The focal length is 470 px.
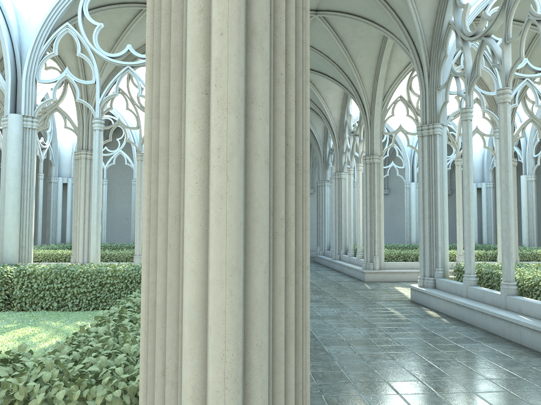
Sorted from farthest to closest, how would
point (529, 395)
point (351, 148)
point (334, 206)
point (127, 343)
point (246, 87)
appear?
point (334, 206) → point (351, 148) → point (529, 395) → point (127, 343) → point (246, 87)

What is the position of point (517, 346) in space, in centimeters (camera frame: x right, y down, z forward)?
(353, 206, 669)

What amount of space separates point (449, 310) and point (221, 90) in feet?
28.2

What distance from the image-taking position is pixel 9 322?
7.79m

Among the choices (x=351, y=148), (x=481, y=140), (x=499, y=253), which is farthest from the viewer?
(x=481, y=140)

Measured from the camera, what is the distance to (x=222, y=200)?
5.53 ft

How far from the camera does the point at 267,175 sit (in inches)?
72.0

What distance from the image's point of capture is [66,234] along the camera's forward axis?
22.4 meters

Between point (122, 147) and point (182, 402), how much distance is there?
2279cm

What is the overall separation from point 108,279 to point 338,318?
4506mm

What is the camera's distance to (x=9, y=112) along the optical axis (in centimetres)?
995

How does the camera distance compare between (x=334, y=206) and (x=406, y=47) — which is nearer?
(x=406, y=47)

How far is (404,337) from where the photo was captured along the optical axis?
722 centimetres

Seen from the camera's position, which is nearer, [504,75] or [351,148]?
[504,75]

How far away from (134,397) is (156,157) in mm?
1206

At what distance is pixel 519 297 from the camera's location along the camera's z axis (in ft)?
24.8

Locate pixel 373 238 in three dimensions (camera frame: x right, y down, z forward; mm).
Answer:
(3308, 1165, 15082)

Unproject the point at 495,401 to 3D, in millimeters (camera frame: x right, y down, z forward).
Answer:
(2192, 1940, 4569)

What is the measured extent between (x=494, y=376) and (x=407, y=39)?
811 centimetres

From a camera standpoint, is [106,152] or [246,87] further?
[106,152]

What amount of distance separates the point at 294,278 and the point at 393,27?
10.9m

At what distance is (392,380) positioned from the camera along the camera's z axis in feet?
17.0

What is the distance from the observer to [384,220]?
28321mm
